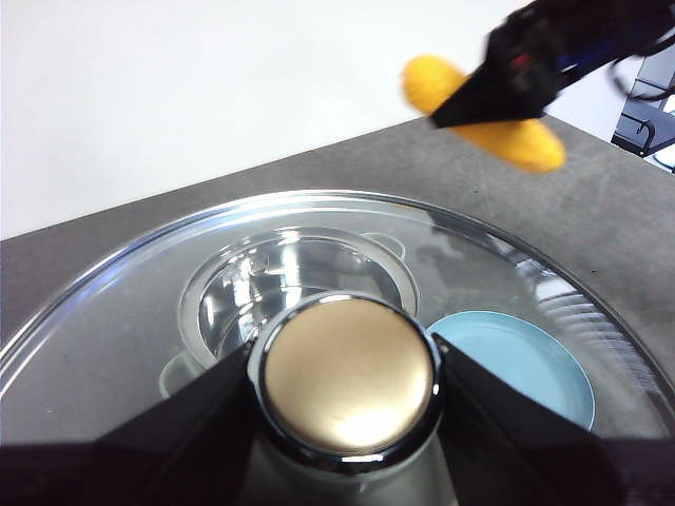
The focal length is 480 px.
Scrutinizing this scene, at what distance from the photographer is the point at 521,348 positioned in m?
0.58

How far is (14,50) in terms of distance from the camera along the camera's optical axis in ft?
2.06

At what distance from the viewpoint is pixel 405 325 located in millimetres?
107

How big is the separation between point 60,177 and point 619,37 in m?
0.76

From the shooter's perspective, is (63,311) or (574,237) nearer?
(63,311)

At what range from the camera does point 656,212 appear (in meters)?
0.82

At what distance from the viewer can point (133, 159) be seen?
0.80 m

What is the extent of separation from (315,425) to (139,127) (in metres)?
0.79

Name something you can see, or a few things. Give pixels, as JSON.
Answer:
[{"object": "clear chrome-rimmed glass lid", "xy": [126, 326]}]

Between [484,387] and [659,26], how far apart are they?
0.34 meters

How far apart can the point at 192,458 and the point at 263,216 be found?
4.89 inches

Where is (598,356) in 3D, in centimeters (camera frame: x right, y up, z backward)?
(8.6, -3.5, -16.3)

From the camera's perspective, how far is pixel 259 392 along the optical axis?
0.314 feet

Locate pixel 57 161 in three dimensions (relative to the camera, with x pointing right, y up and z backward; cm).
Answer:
(-43.9, 14.0, -73.5)

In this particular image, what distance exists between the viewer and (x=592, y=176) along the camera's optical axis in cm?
90.1

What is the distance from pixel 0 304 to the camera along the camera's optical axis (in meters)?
0.66

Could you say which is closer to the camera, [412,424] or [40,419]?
[412,424]

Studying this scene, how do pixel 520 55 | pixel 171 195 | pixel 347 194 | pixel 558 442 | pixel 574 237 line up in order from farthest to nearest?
1. pixel 171 195
2. pixel 574 237
3. pixel 520 55
4. pixel 347 194
5. pixel 558 442
